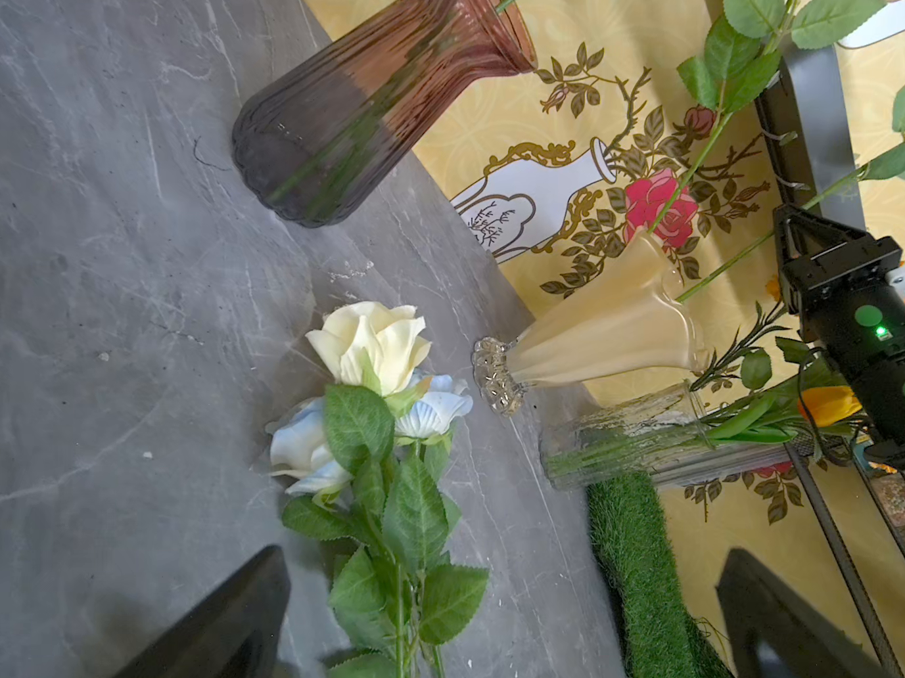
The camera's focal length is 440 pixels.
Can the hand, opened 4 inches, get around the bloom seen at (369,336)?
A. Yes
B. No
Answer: A.
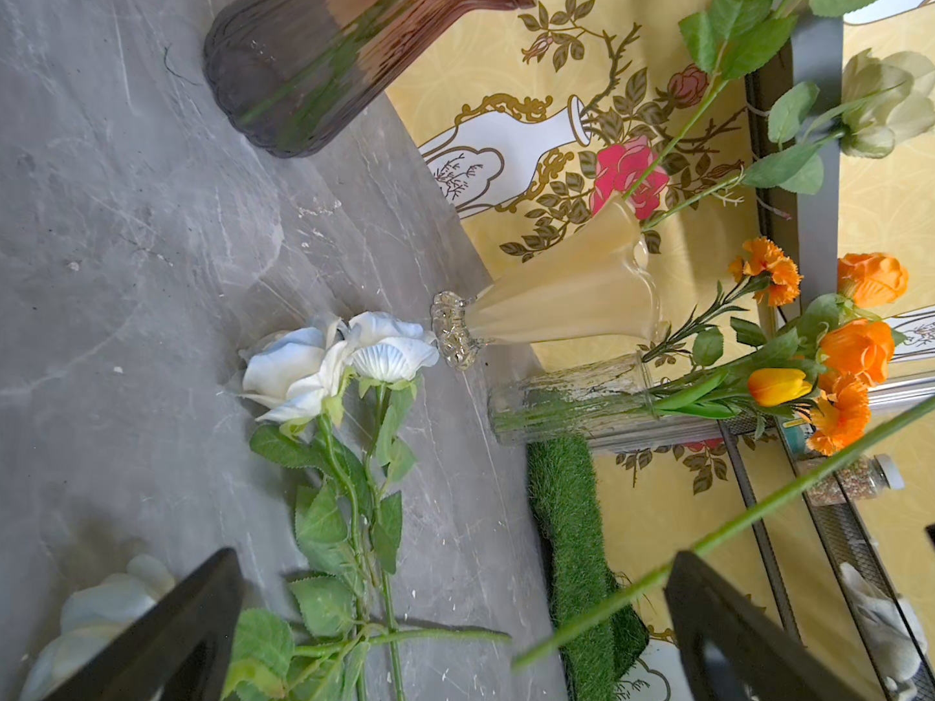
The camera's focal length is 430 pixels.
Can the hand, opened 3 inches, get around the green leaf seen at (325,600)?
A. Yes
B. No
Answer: A.
